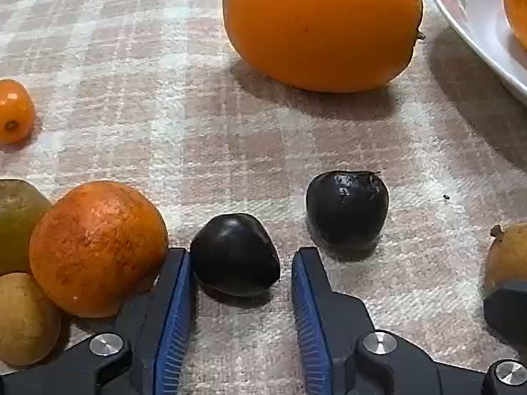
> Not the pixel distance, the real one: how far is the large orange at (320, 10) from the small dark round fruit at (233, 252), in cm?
approximately 8.2 cm
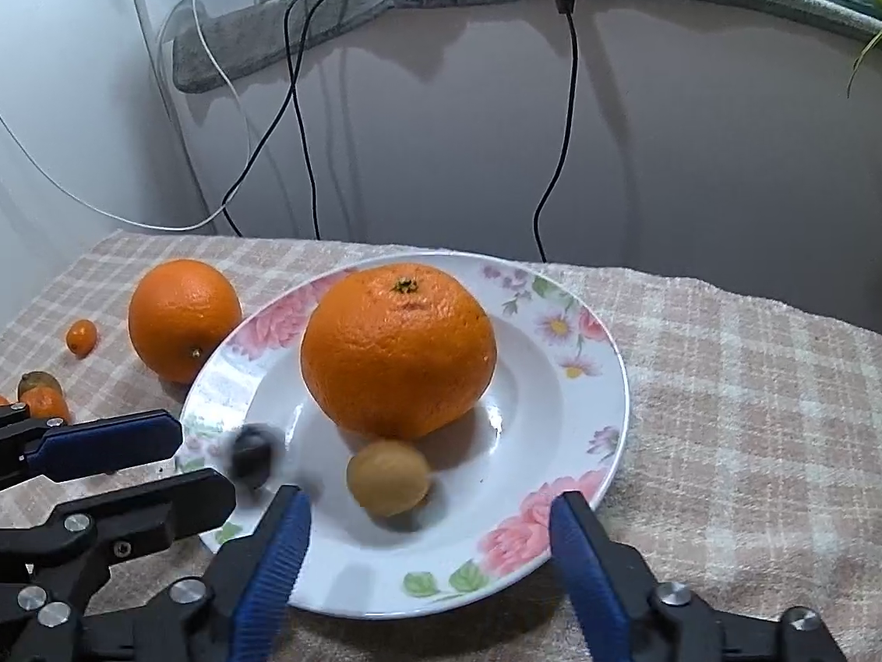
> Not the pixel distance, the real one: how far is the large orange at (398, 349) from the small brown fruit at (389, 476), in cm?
approximately 4.2 cm
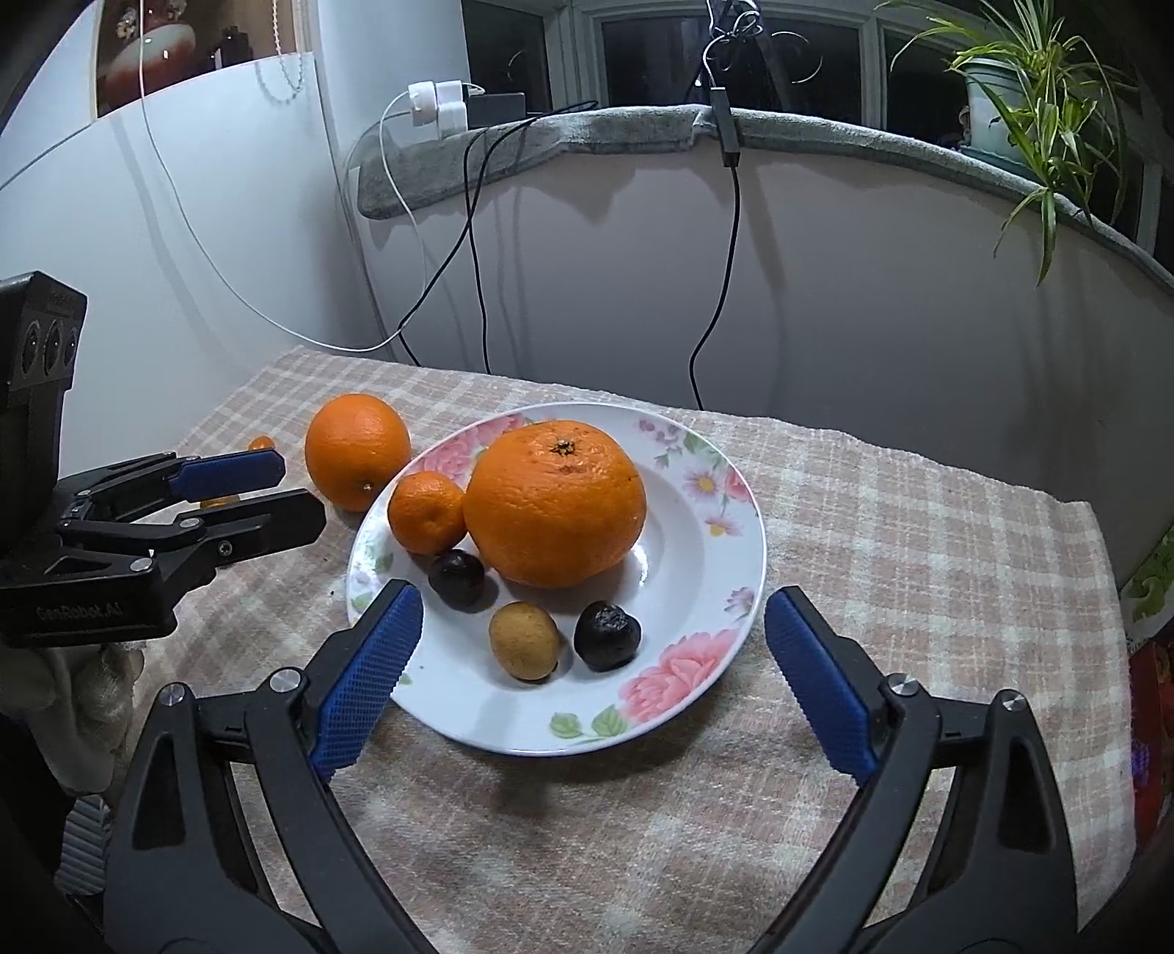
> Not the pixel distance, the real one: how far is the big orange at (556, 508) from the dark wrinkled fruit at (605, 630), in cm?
approximately 4.8 cm
